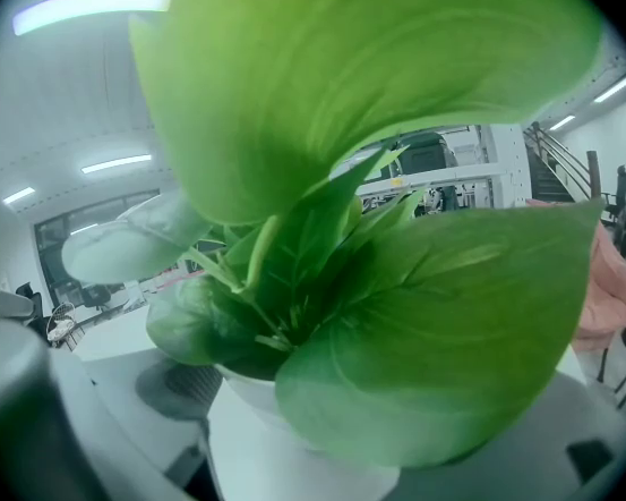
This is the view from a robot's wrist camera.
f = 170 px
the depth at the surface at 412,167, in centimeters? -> Roughly 80.5cm from the viewpoint.
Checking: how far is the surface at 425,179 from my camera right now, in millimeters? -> Maybe 694mm.
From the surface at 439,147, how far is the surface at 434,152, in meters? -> The distance is about 0.038m.
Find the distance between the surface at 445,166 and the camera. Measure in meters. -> Close to 0.695m.
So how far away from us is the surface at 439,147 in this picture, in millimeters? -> Close to 683mm.
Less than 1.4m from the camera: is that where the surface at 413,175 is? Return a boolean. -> true
